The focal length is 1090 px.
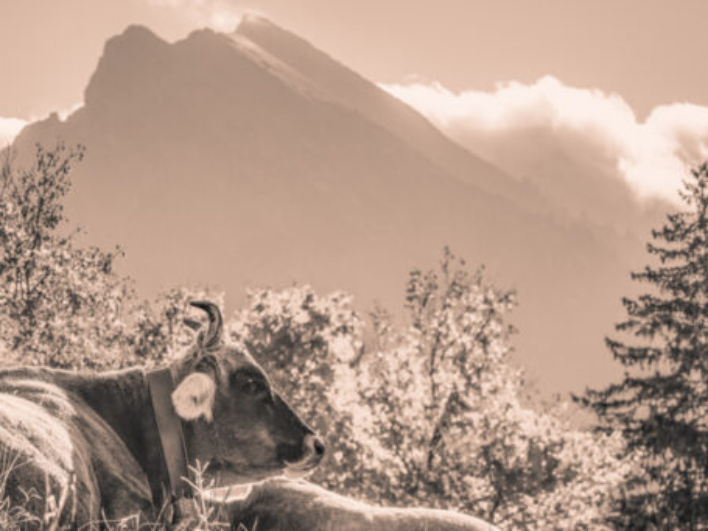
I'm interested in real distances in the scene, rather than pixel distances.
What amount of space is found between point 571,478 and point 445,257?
12.7m

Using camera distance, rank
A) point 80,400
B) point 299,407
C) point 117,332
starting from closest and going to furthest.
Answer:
point 80,400
point 117,332
point 299,407

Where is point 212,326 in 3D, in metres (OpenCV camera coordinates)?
(-1.45, 0.62, 11.13)

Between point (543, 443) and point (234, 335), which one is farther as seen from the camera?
point (234, 335)

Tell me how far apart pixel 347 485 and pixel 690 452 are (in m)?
14.5

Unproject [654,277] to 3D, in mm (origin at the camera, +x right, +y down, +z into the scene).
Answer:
(11624, 493, 43100)

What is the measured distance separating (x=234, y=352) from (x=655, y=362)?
33.9 meters

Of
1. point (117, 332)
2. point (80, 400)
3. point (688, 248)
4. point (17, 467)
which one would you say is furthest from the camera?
point (688, 248)

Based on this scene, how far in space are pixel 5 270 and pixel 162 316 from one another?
7.99m

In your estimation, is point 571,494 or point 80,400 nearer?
point 80,400

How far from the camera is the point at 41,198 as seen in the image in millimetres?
39963

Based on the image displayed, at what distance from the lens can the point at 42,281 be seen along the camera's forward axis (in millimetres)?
33040

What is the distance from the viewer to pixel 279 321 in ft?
187

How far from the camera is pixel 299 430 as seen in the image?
11.3 meters

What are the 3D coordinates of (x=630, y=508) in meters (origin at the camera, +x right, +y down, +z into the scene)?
(8.98, 7.90, 35.99)

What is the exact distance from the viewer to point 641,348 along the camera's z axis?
43111mm

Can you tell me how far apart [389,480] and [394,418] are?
2.81 metres

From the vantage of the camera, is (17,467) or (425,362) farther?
(425,362)

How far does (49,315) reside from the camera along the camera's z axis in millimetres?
31347

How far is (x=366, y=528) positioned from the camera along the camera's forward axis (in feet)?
36.7

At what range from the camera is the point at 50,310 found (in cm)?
3135

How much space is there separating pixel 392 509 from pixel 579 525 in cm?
3444

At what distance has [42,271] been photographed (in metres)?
33.3
